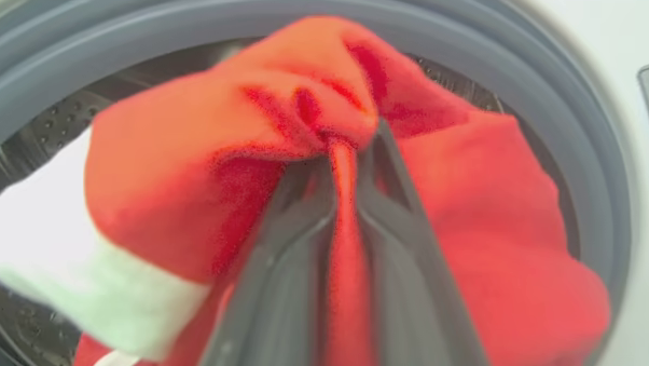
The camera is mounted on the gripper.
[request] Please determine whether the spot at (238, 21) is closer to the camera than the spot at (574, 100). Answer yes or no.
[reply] Yes.
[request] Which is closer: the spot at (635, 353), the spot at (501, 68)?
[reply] Should be the spot at (501, 68).
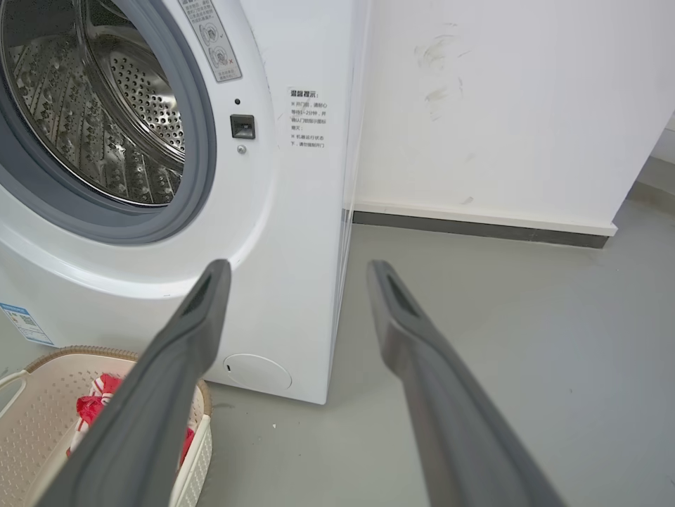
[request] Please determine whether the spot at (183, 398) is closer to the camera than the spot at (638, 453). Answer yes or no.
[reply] Yes.
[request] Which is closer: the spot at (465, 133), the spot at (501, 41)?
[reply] Should be the spot at (501, 41).
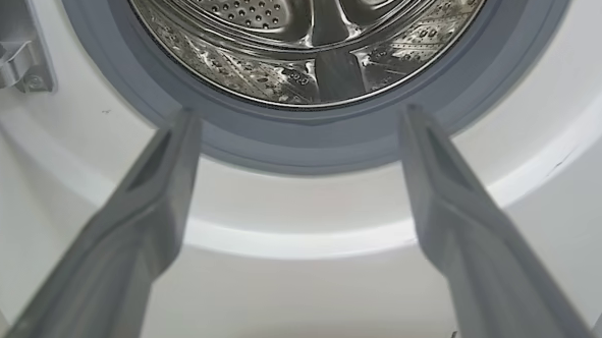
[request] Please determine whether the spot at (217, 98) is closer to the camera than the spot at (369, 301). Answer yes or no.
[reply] Yes.
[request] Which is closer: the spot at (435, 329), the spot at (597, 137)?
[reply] Should be the spot at (597, 137).
